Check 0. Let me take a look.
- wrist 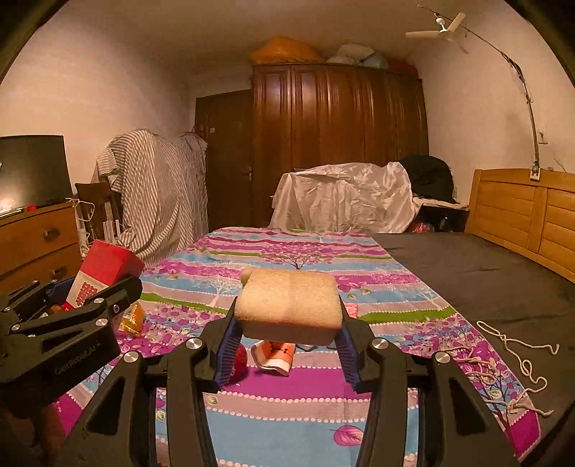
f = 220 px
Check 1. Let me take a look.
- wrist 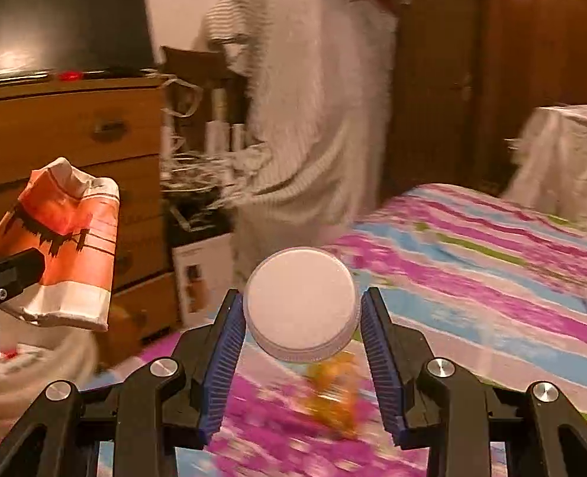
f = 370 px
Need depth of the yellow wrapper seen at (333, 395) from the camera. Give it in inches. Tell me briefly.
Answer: It's 12in away.
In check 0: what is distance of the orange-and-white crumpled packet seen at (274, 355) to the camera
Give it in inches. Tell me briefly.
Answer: It's 12in away.
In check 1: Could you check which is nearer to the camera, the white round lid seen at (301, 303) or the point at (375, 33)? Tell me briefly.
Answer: I'd say the white round lid seen at (301, 303).
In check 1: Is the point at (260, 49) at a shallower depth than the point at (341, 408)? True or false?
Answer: false
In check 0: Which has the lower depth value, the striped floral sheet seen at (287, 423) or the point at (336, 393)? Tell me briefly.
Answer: Looks like the striped floral sheet seen at (287, 423).
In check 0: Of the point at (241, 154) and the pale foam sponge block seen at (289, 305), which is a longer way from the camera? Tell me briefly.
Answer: The point at (241, 154) is more distant.
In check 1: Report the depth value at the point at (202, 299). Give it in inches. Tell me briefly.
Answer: I'd say 45in.
